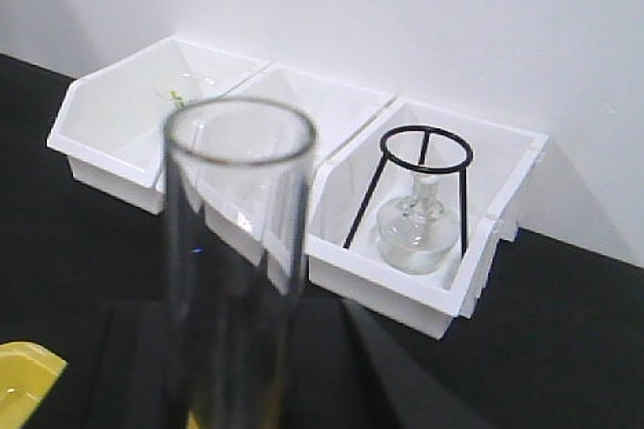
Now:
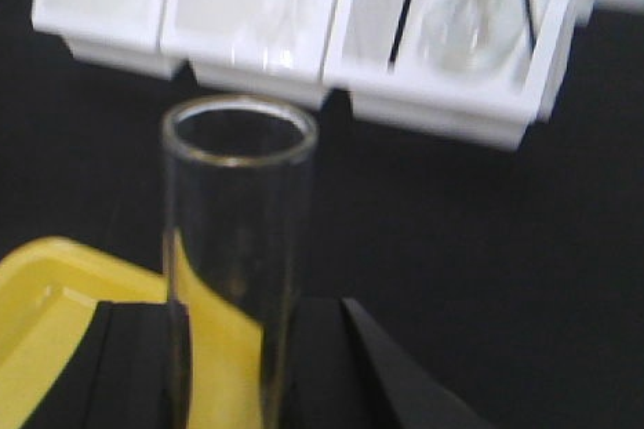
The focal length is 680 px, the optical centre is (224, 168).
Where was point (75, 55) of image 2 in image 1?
[75, 176]
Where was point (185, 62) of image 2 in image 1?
hidden
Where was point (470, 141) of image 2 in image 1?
[404, 322]
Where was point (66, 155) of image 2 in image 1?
[51, 265]
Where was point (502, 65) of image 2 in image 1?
[438, 263]
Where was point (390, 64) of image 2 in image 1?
[347, 242]
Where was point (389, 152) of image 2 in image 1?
hidden
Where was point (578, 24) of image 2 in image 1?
[505, 239]
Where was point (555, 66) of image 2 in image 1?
[479, 273]
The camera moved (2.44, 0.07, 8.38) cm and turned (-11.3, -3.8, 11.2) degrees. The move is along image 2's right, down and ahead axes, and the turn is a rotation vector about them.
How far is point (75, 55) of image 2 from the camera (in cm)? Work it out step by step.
Same point in image 1: (75, 176)
Lens distortion: small
With the camera's turn undone = (75, 176) rotated by (11.3, 3.8, -11.2) degrees = (111, 67)
Parallax in x = 111 - 75 = 36 px
Pixels from centre = 111 - 224 = -113 px
Depth = (focal length × move right - pixels from centre × move ahead) / parallax = (680 × 2.44 - (-113) × 8.38) / 36 = (1659.2 - (-946.94)) / 36 = 2606.14 / 36 = 72.4 cm
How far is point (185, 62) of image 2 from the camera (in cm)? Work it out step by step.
Same point in image 1: hidden, so can't triangulate
Depth by eye ≈ 68.0 cm
